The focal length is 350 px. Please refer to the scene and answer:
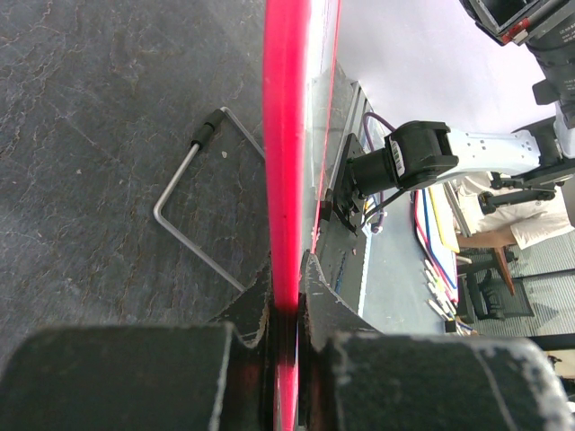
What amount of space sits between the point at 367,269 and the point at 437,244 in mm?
457

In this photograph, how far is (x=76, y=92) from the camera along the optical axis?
8.66 inches

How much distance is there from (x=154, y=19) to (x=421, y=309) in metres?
0.655

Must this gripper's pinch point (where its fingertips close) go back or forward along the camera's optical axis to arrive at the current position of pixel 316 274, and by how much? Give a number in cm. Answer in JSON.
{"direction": "back", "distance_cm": 3.0}

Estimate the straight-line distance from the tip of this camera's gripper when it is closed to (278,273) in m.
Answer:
0.068

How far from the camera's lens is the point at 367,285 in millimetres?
509

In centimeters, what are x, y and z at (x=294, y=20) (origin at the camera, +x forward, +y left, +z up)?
(4.9, 0.0, 2.8)

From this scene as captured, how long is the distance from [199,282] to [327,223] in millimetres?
229

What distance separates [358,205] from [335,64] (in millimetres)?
315

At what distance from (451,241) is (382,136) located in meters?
0.430

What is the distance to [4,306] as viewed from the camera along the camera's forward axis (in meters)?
0.162

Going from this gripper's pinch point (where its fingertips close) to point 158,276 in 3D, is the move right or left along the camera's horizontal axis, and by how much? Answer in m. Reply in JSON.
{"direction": "left", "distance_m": 0.087}

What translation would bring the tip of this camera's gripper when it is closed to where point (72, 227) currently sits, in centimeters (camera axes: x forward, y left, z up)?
(4.7, 12.2, 1.3)

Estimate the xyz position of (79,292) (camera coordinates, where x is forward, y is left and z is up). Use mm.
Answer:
(190, 116, -41)

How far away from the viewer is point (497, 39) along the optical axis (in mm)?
277

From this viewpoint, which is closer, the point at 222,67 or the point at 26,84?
the point at 26,84

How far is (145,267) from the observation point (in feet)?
0.745

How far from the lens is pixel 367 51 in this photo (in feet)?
2.335

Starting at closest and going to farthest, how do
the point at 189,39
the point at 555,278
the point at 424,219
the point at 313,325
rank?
the point at 313,325, the point at 189,39, the point at 424,219, the point at 555,278

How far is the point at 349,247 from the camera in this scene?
0.484m

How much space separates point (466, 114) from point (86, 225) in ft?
2.631

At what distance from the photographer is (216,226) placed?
0.292 meters

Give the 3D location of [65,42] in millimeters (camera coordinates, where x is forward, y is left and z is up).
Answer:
(222, 145, 111)

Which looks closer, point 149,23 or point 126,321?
point 126,321

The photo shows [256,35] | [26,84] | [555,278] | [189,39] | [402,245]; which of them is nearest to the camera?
[26,84]

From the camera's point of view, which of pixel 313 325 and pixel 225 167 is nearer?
pixel 313 325

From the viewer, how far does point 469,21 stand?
2.092 ft
